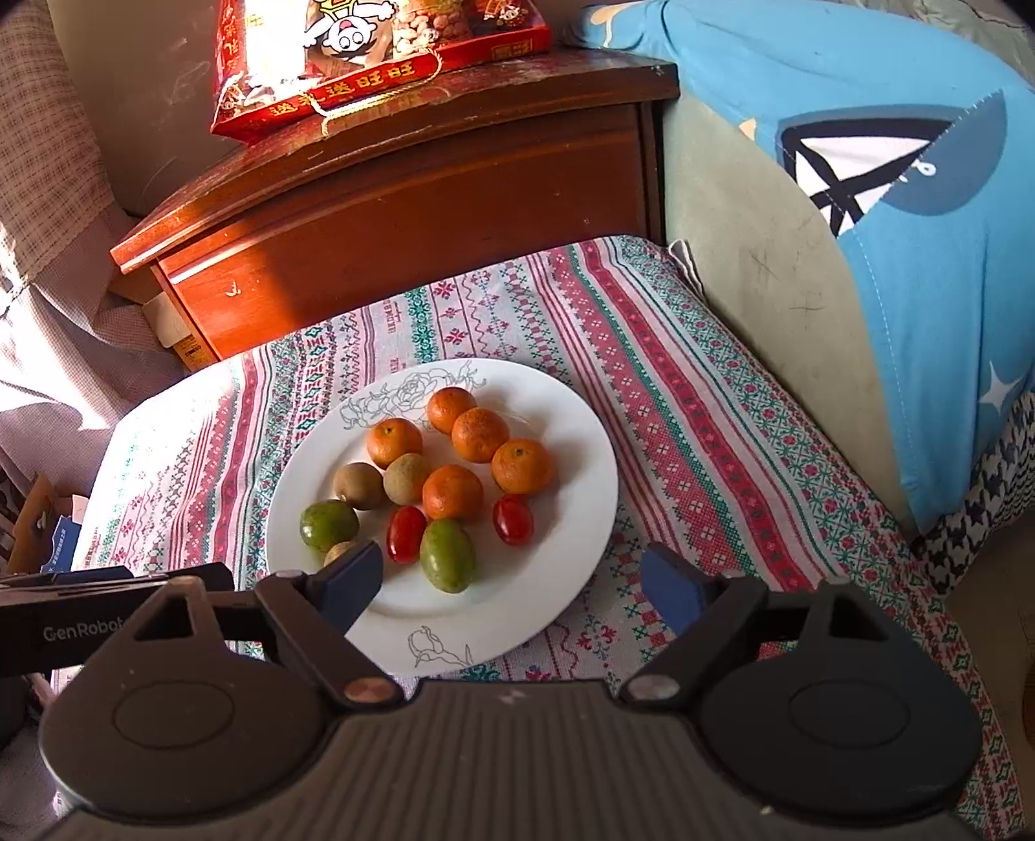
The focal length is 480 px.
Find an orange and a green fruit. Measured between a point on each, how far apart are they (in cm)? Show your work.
Orange: pixel (454, 495), depth ~ 23.8 cm
Green fruit: pixel (447, 550), depth ~ 21.7 cm
Gap across the image ~ 2.3 cm
Depth gap = 23.8 - 21.7 = 2.1 cm
Total distance = sqrt(gap across the image**2 + depth gap**2) = sqrt(2.3**2 + 2.1**2) = 3.1 cm
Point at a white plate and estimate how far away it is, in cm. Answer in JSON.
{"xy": [414, 629], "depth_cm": 21.4}
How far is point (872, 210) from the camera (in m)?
0.15
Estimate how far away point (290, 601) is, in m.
0.08
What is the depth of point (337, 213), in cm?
34.0
